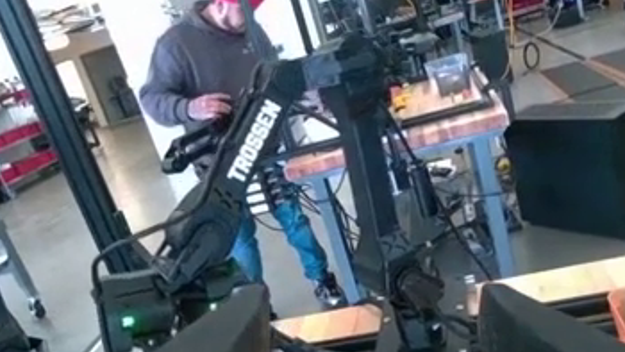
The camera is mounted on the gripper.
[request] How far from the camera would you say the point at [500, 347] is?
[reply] Roughly 9.9 cm.
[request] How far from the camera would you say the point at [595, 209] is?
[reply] Roughly 266.6 cm.
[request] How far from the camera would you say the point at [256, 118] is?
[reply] Roughly 61.6 cm.
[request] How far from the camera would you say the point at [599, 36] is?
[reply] Roughly 584.7 cm.
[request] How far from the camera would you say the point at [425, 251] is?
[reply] Roughly 73.2 cm.
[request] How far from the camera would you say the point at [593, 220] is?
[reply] Roughly 268.8 cm.
